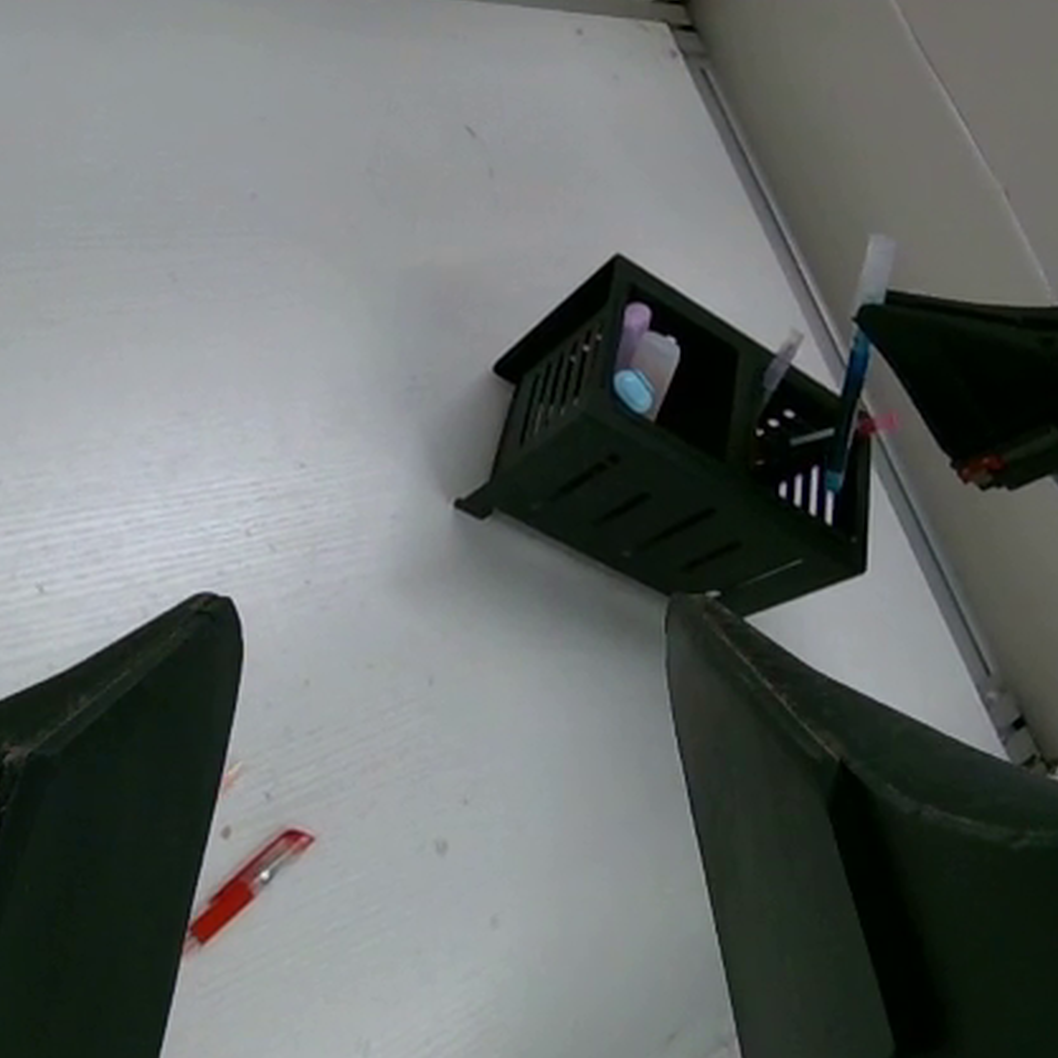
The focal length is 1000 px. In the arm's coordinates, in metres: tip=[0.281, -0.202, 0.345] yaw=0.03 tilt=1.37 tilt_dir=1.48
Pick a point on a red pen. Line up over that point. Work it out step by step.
Red pen: at (293, 843)
Where the gripper would land: (82, 847)
Error right in the picture ≈ 0.090 m
Error up in the picture ≈ 0.006 m
Picture right, in the arm's axes = (cos(yaw), sin(yaw)) = (cos(0.03), sin(0.03)) = (1.000, 0.030)
Picture up, in the arm's axes = (-sin(yaw), cos(yaw)) = (-0.030, 1.000)
Move = error right × picture right + error up × picture up = 0.090 × (1.000, 0.030) + 0.006 × (-0.030, 1.000) = (0.090, 0.009) m
Goal = tip + move = (0.281, -0.202) + (0.090, 0.009) = (0.371, -0.193) m
Length of the move = √(0.090² + 0.009²) = 0.090 m
Lined up to begin with (within 0.02 m)? 0.090 ≥ 0.02, so no
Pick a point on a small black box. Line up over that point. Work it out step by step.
Small black box: at (693, 501)
Where the gripper would land: (82, 847)
Error right in the picture ≈ 0.249 m
Error up in the picture ≈ 0.168 m
Picture right, in the arm's axes = (cos(yaw), sin(yaw)) = (cos(0.03), sin(0.03)) = (1.000, 0.030)
Picture up, in the arm's axes = (-sin(yaw), cos(yaw)) = (-0.030, 1.000)
Move = error right × picture right + error up × picture up = 0.249 × (1.000, 0.030) + 0.168 × (-0.030, 1.000) = (0.244, 0.175) m
Goal = tip + move = (0.281, -0.202) + (0.244, 0.175) = (0.525, -0.027) m
Length of the move = √(0.244² + 0.175²) = 0.300 m
Lined up to begin with (within 0.02 m)? 0.300 ≥ 0.02, so no
